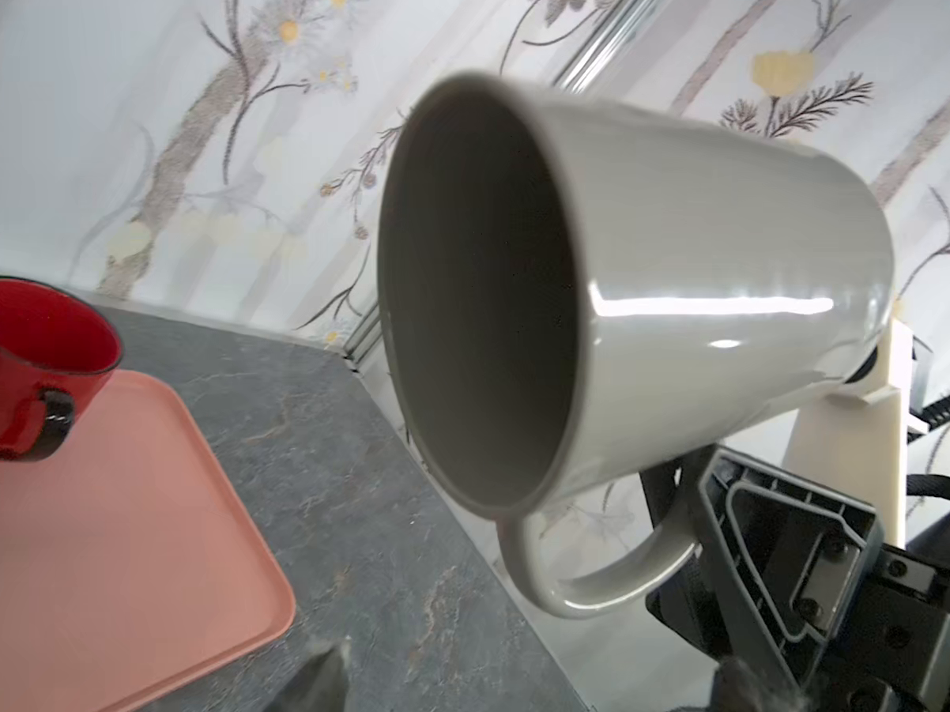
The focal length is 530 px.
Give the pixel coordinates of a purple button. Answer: No purple button in view, so I can't say.
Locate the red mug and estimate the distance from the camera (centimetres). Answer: (x=22, y=373), 31.8cm
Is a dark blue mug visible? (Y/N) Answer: N
